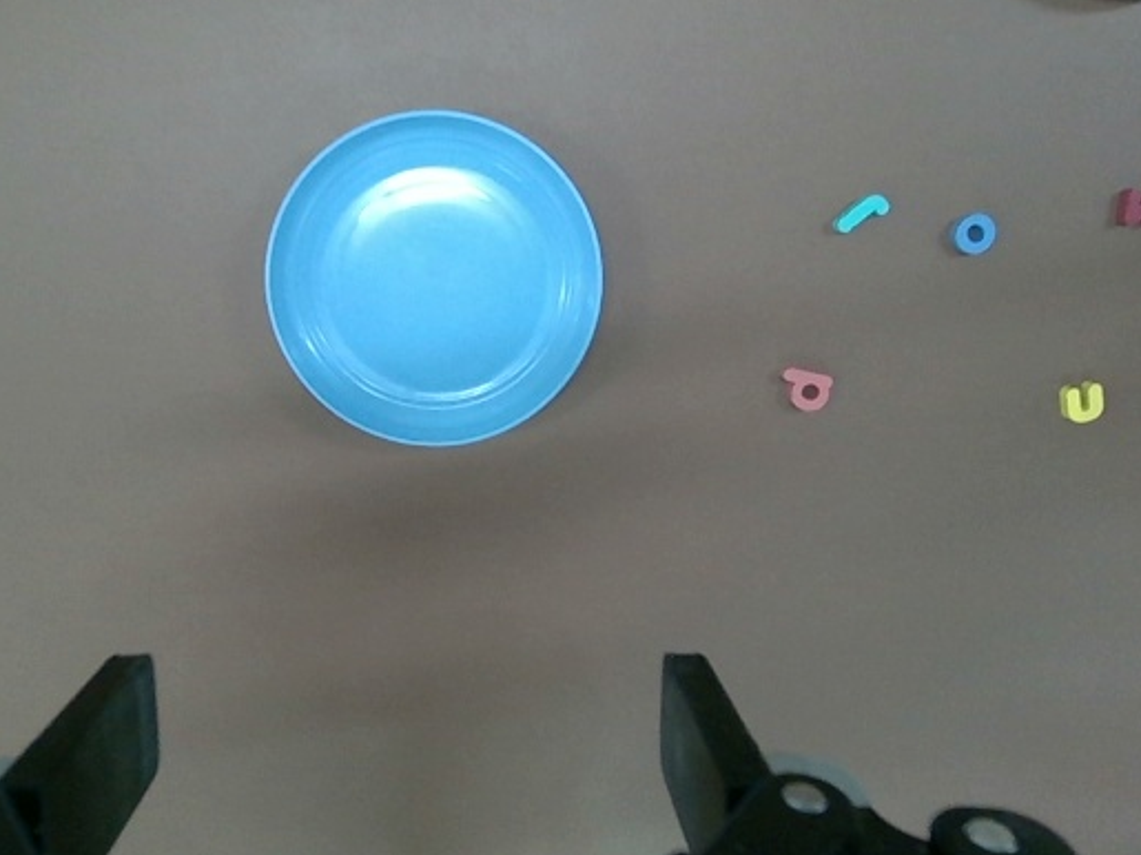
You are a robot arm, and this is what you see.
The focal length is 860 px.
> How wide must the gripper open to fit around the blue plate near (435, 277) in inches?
7.8
